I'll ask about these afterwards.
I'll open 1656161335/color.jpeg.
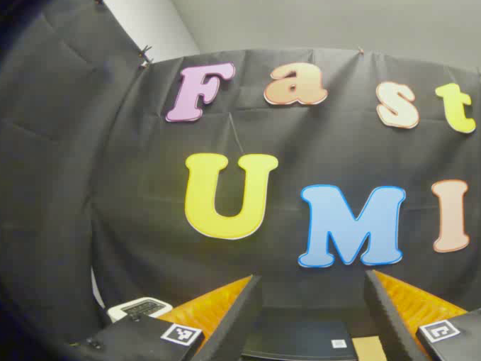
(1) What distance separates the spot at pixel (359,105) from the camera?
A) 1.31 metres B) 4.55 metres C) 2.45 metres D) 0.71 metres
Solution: D)
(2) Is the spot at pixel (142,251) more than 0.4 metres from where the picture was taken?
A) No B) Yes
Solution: B)
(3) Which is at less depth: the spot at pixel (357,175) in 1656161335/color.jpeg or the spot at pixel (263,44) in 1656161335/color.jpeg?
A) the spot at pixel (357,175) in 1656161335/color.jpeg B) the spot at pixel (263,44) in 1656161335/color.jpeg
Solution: A)
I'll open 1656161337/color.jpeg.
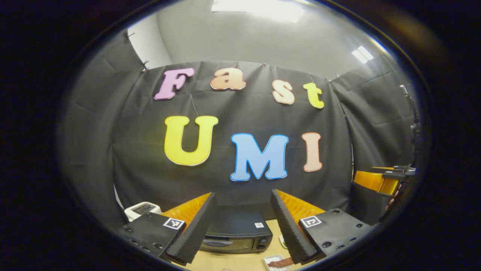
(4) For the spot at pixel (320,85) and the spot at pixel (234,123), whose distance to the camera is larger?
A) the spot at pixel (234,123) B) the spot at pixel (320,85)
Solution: B)
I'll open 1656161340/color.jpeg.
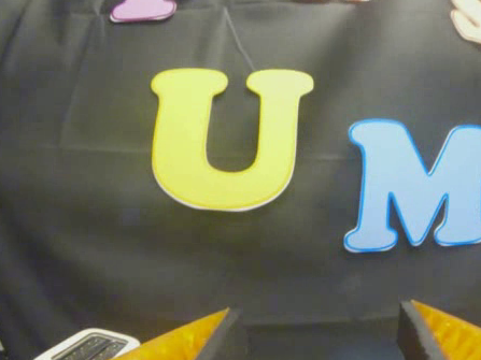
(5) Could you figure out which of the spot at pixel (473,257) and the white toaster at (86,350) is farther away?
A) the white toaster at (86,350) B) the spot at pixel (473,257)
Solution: B)
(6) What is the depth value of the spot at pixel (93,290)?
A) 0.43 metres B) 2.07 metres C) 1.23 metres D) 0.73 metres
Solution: D)
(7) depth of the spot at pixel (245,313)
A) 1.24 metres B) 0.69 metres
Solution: B)
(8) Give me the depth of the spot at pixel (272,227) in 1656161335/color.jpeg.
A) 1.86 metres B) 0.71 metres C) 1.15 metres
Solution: B)
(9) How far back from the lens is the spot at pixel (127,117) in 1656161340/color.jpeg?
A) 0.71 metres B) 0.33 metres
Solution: A)
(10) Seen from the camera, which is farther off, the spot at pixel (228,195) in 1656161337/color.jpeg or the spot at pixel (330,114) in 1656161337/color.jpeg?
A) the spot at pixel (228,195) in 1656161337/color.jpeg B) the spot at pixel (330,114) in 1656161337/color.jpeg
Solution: B)
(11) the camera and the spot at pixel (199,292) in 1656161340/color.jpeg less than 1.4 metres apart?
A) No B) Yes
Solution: B)
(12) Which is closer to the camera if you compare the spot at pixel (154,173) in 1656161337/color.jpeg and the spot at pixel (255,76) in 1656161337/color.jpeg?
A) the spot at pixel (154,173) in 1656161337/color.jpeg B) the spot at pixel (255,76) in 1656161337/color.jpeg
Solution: A)
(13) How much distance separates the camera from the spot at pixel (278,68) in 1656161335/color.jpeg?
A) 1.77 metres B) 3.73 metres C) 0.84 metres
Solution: C)
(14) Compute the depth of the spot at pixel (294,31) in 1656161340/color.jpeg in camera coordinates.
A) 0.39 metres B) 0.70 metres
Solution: B)
